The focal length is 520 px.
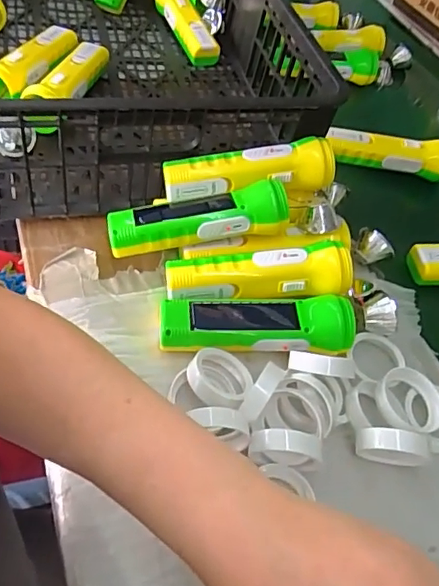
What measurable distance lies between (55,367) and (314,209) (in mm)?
281

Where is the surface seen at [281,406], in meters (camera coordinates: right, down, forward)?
(0.048, 0.088, 0.419)

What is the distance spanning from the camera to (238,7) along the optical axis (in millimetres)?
657

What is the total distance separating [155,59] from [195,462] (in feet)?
1.846

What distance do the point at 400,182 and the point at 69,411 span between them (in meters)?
0.496

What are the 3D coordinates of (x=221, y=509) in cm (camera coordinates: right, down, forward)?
(0.1, 9.3, 23.1)

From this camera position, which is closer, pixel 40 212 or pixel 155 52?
pixel 40 212

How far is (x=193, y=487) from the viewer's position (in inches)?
9.42

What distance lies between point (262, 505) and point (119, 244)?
0.271 meters

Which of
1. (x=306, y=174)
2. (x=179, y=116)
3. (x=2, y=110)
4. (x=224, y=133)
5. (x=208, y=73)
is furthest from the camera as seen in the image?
(x=208, y=73)

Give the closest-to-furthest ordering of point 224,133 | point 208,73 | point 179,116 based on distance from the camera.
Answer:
point 179,116 < point 224,133 < point 208,73

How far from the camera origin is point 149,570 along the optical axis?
1.135 ft

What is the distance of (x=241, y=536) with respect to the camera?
220 millimetres

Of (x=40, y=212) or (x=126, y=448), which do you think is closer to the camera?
(x=126, y=448)

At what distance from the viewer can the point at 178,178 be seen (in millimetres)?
466

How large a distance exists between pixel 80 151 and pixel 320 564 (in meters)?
0.465

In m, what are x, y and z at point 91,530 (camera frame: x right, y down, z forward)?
(-0.085, 0.157, 0.354)

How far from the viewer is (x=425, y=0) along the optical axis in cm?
72.7

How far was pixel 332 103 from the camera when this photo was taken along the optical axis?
17.99 inches

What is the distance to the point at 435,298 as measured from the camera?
54.1 cm

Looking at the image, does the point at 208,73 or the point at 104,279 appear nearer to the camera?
the point at 104,279

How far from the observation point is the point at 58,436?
0.265 m

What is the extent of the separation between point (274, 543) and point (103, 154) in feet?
1.141
